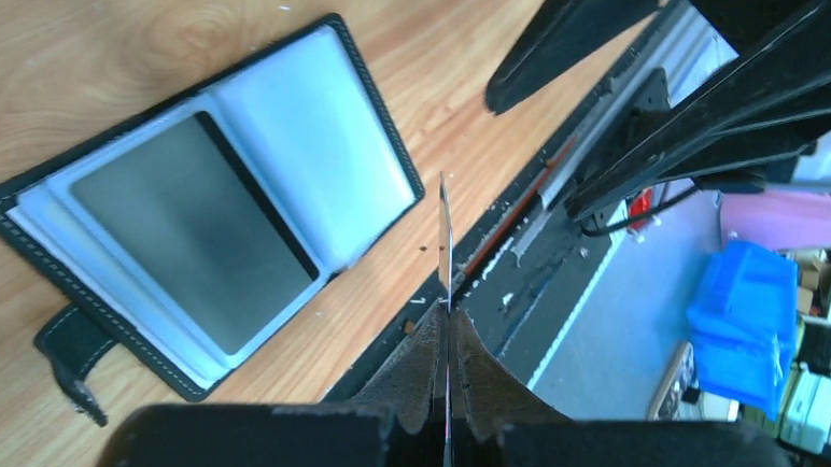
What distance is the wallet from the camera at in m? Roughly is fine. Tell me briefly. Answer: Roughly 0.18 meters from the viewpoint.
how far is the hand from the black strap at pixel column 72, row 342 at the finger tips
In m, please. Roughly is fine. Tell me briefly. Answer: The black strap at pixel column 72, row 342 is 0.13 meters away.
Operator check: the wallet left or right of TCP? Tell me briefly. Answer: For the wallet, it's left.
